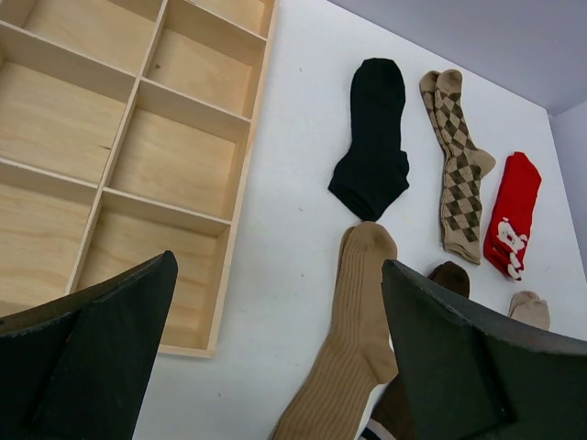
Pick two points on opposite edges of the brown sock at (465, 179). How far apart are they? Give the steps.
True size ~ 30.6 cm
Endpoints: (449, 70), (478, 263)
Size in pixels = sqrt((478 - 449)**2 + (263 - 70)**2) = 195 px
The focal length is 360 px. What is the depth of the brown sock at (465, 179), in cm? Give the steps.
Depth = focal length * true size / size in pixels = 360 * 30.6 / 195 = 56.5 cm
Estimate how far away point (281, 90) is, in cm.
44.4
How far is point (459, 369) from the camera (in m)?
0.08
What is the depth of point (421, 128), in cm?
55.0
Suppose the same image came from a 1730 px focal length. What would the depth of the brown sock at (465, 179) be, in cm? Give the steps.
Depth = focal length * true size / size in pixels = 1730 * 30.6 / 195 = 271.5 cm
